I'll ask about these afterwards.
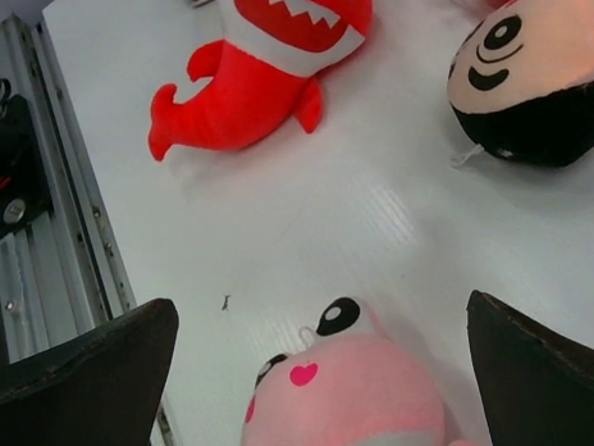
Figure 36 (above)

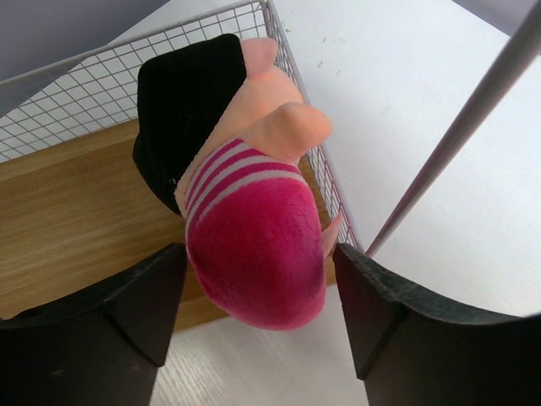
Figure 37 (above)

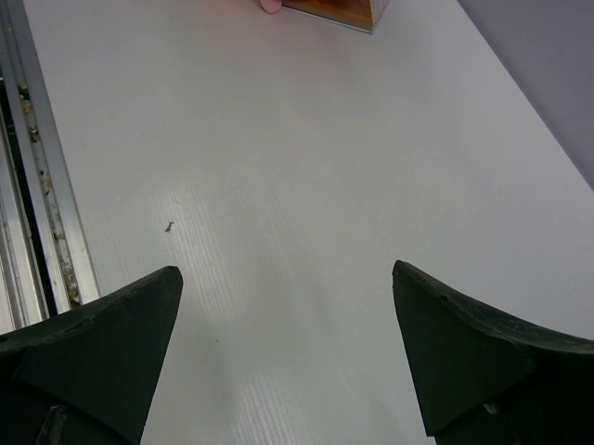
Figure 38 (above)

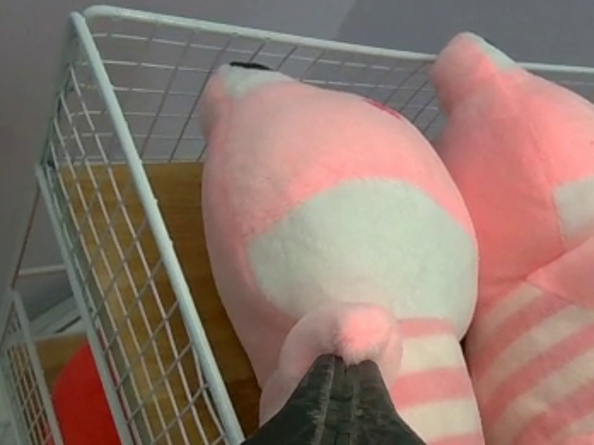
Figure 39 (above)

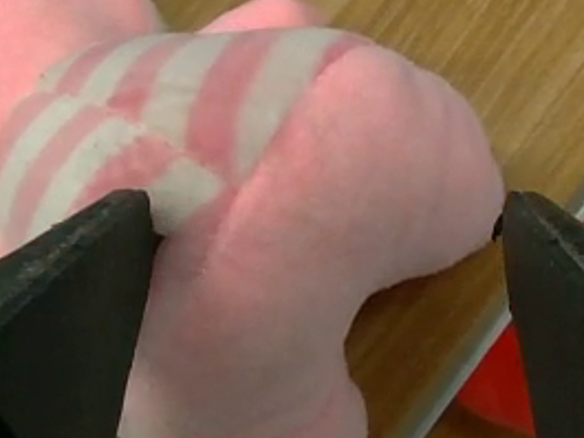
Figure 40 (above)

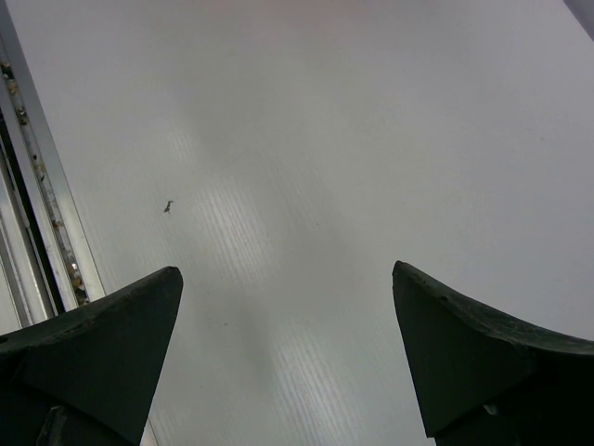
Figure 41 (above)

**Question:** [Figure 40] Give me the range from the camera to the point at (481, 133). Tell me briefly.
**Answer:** Depth: 177 millimeters.

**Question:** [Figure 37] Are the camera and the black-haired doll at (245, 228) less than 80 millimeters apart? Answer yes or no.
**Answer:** no

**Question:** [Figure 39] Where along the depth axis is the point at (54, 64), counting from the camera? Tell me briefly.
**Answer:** Close to 376 millimeters.

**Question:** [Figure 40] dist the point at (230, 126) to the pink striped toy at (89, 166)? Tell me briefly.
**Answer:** Best guess: 29 millimeters.

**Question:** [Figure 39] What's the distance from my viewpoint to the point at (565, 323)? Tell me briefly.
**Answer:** That's 221 millimeters.

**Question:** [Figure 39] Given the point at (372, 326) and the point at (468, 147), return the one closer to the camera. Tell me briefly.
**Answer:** It looks like the point at (372, 326) is nearer.

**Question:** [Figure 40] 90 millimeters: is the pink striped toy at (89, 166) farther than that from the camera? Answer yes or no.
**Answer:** yes

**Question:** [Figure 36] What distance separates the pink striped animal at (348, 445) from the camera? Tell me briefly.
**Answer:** It's about 225 millimeters away.

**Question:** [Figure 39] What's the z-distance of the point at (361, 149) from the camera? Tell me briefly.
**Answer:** Depth: 187 millimeters.

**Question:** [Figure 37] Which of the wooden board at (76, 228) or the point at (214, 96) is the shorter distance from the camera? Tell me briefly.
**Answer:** I'd say the point at (214, 96).

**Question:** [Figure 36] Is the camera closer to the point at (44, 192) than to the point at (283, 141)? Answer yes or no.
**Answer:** no

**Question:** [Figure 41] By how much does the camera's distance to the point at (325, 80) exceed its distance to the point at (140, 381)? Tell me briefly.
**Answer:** 290 millimeters farther.

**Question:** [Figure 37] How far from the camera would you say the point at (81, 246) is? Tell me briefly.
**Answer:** Around 257 millimeters.

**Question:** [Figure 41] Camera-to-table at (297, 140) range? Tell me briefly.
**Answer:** It's about 370 millimeters away.

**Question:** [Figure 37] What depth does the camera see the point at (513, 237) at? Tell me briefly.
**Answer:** 228 millimeters or so.

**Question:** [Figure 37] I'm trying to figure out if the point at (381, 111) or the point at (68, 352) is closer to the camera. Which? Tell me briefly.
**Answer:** The closer one is the point at (68, 352).

